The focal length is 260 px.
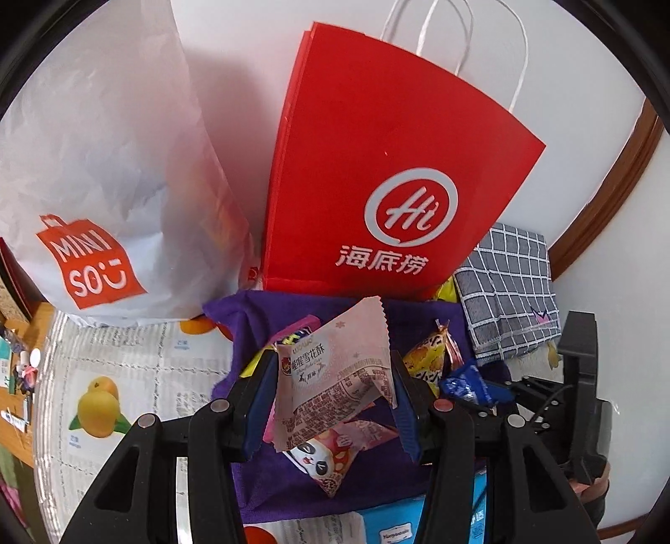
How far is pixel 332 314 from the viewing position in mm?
274

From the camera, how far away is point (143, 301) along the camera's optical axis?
0.566 ft

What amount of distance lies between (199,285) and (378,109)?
0.193 metres

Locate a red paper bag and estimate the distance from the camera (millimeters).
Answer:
(377, 176), 168 millimeters

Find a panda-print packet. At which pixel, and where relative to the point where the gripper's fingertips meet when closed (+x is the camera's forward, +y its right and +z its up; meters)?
(324, 456), offset (0.029, -0.005, -0.086)

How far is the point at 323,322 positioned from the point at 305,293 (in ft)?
0.118

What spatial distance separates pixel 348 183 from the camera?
17.0 centimetres

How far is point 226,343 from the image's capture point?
242 mm

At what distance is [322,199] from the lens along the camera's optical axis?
0.589 feet

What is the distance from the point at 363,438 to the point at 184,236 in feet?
0.638

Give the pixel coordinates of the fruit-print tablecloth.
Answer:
(108,377)

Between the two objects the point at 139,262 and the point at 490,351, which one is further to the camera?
the point at 490,351

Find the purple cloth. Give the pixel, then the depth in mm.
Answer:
[267, 322], 251 mm

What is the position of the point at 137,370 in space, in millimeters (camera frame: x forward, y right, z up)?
(192, -189, -79)

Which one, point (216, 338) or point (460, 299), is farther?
point (460, 299)

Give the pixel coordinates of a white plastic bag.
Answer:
[96,168]

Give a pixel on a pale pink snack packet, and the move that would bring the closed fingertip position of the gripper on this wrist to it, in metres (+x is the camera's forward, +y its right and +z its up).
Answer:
[335,377], offset (-0.029, 0.002, -0.001)

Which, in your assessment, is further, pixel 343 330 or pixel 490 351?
pixel 490 351

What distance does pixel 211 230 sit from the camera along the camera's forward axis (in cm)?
18.3

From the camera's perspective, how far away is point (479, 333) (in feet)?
0.945

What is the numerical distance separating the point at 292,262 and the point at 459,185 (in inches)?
6.36

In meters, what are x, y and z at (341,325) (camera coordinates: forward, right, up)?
(0.119, 0.005, -0.016)

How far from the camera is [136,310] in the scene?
178mm
